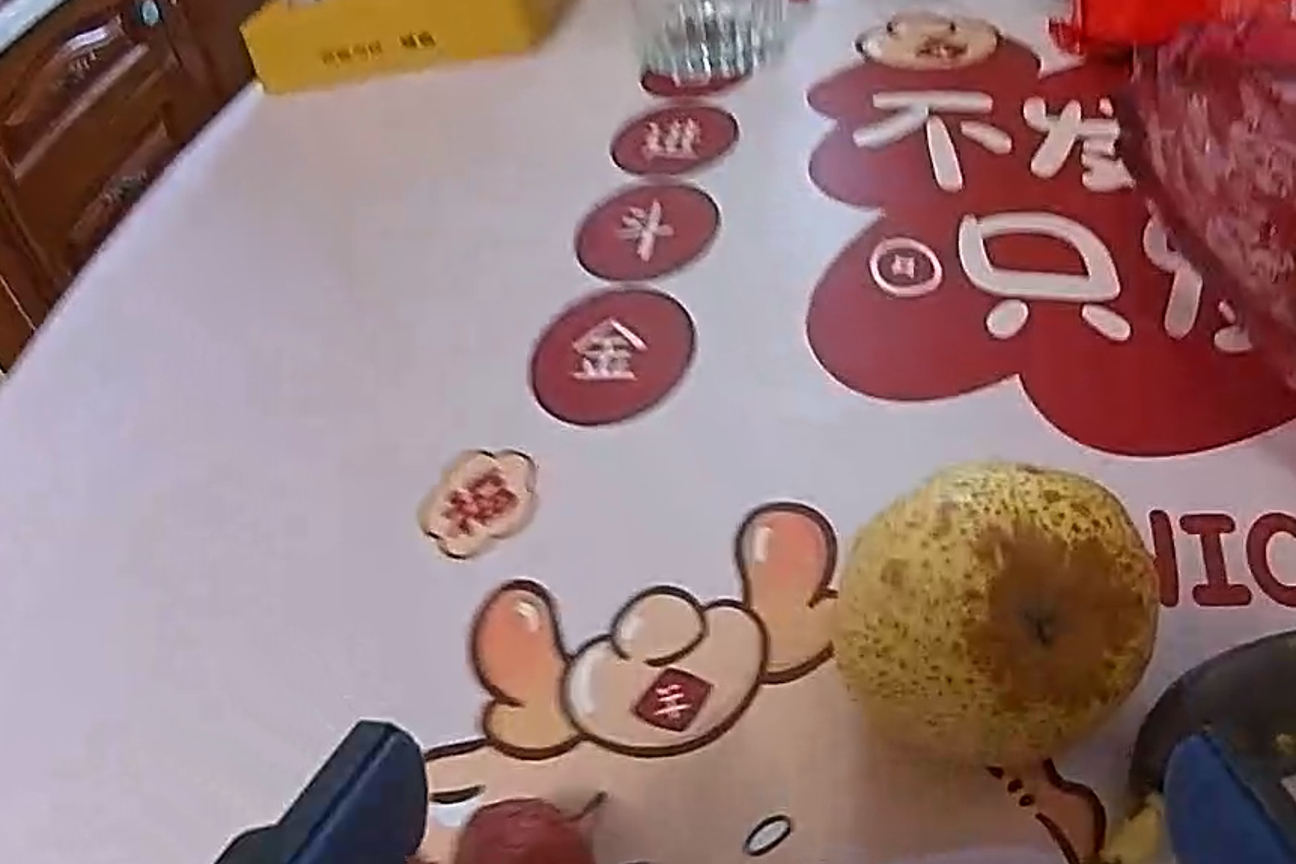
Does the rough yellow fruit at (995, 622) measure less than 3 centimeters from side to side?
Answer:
No
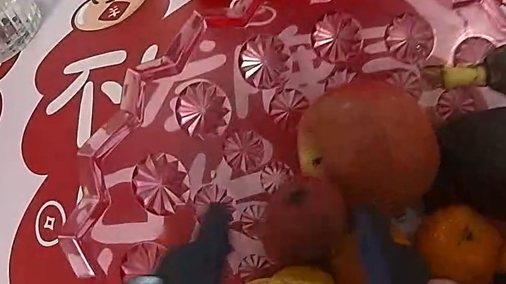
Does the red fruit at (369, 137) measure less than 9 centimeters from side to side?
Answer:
Yes
